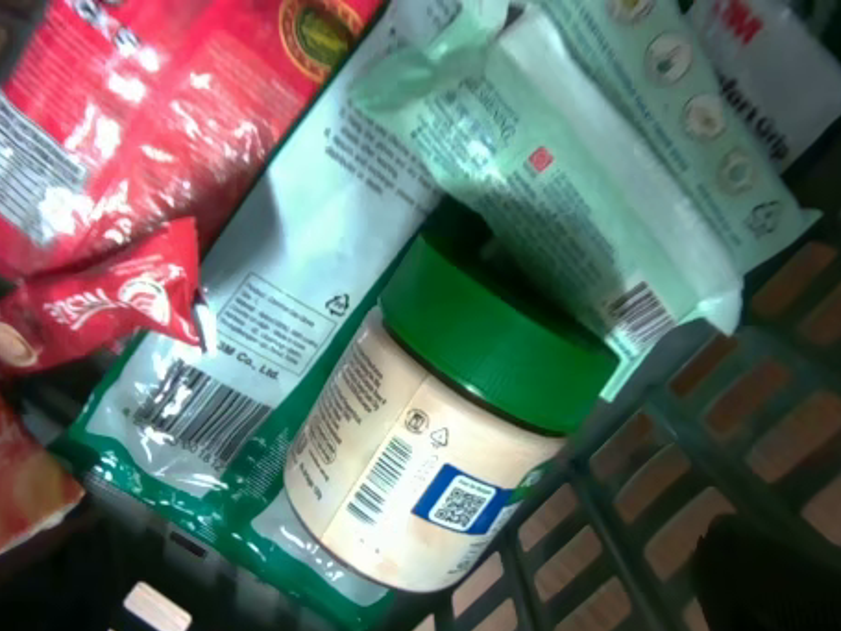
Picture-wise, is the red snack packet at (135, 119) up or down from the glare-washed red packet at (74, 308)?
=> Up.
Looking at the image, are the gripper's fingertips to the left or to the right of the glare-washed red packet at (74, 308)?
=> Right.
Say right or left: which way should the red snack packet at (135, 119) move to be centred horizontally in this photo?
=> Right.
